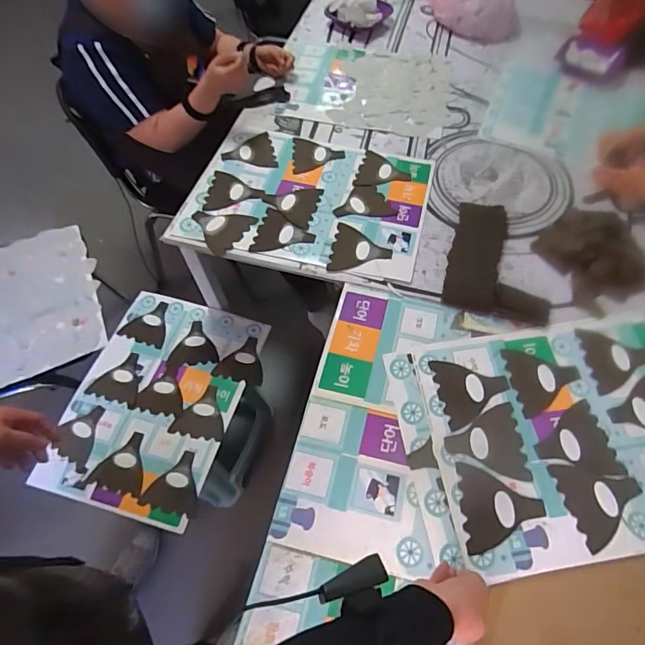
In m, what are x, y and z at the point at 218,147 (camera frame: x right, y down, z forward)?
(-0.269, -0.459, 1.156)

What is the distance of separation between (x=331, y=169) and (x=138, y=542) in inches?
44.05

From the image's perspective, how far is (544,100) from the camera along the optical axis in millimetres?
1168

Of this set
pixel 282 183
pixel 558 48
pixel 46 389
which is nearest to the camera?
pixel 282 183

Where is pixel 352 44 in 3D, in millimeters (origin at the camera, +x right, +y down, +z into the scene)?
(99, -882, 1360)

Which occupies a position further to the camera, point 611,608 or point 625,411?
point 625,411

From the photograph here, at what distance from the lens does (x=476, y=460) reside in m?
0.67

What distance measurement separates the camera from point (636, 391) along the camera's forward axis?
2.314 feet

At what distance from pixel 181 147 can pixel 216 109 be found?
0.459 feet

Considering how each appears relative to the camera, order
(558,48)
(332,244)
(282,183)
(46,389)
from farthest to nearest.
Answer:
(558,48), (46,389), (282,183), (332,244)

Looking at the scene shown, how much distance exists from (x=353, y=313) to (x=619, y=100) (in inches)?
38.63

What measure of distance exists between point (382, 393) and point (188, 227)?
0.57 meters

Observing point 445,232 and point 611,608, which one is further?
point 445,232

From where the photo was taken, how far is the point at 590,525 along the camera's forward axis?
61.3 centimetres

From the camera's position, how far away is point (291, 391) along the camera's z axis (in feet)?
5.09

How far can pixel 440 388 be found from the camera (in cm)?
74.3

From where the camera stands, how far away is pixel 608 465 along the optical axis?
2.144 ft

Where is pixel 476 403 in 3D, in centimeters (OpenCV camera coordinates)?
(26.1, 13.8, 72.0)

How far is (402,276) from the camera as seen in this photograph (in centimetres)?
86.6

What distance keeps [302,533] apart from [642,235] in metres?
0.90

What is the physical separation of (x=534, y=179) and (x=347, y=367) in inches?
26.22

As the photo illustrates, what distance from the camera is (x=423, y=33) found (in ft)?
4.54

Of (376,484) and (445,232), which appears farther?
(445,232)
